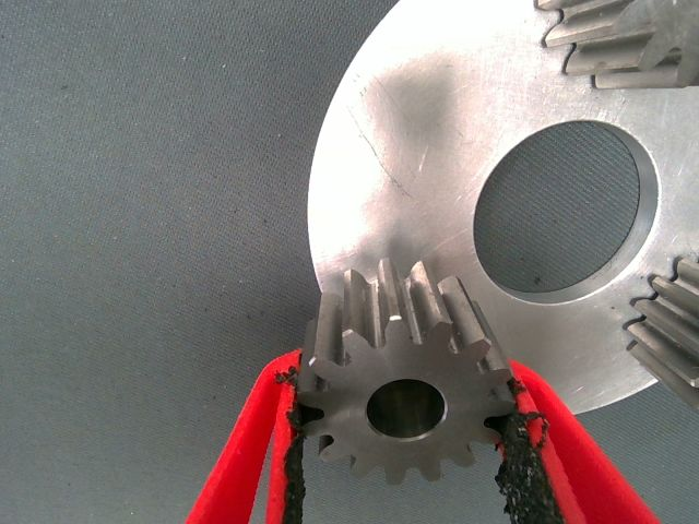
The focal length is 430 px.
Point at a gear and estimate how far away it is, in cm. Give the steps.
Location: (406, 373)
Endpoints: (299, 380), (505, 360)
Size in the image = √((505 - 299)² + (380 - 360)²) = 207 px
Physical size ≈ 3.8 cm
Depth = focal length × physical size / size in the image = 430 × 3.8 / 207 = 7.9 cm
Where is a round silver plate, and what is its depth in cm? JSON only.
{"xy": [452, 81], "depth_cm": 10.1}
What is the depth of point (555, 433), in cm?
7.4
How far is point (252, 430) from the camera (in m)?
0.07
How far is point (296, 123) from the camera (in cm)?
10.9
